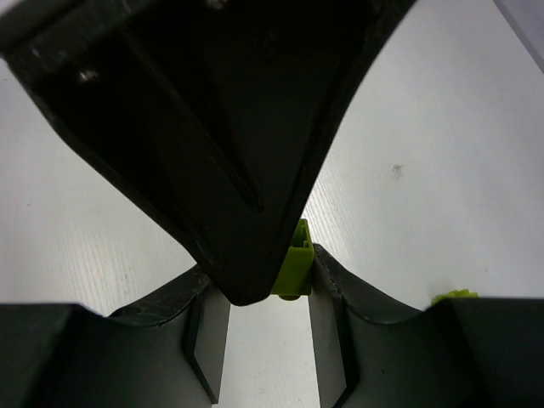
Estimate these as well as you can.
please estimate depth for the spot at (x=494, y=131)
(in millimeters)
410

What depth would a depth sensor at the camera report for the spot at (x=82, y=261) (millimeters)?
331

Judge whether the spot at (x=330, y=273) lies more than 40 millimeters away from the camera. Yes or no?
yes

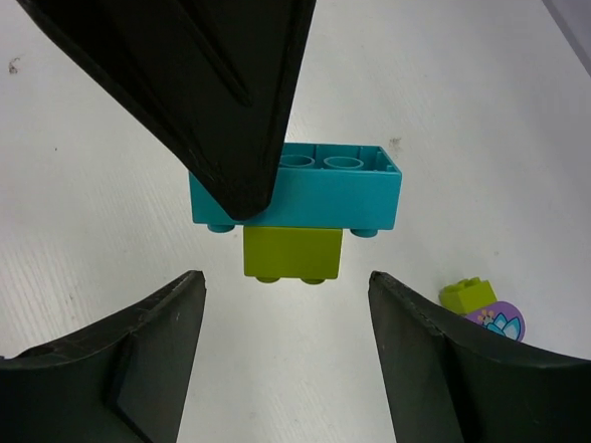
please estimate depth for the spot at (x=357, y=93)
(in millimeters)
393

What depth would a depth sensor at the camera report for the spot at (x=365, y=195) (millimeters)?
123

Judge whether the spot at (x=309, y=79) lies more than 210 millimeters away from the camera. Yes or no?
yes

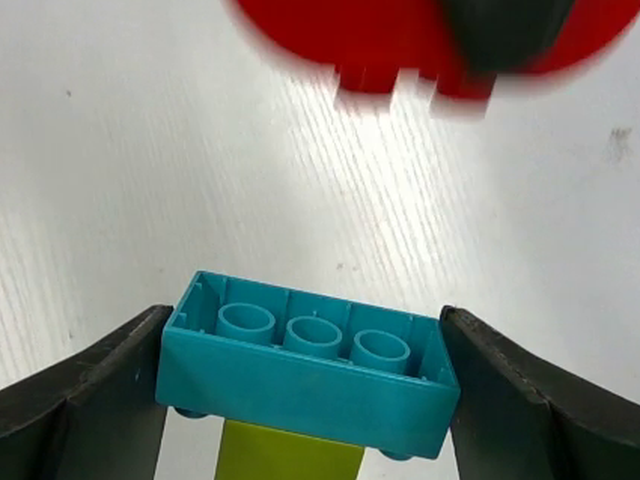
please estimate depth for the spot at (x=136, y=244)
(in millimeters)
301

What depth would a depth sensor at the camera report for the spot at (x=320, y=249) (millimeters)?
310

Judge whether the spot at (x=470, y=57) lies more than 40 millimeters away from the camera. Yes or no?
yes

